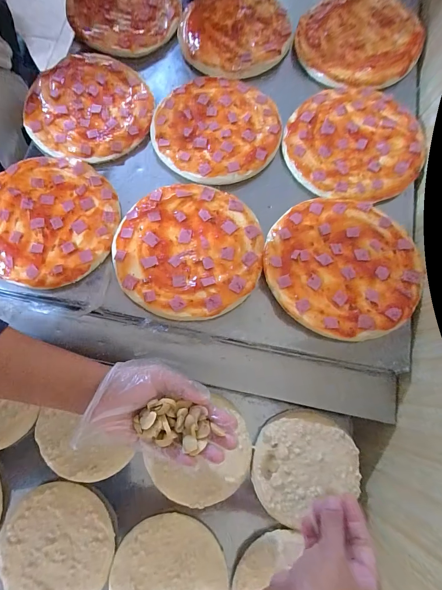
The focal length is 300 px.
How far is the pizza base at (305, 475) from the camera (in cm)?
40.0
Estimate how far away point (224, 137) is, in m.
0.48
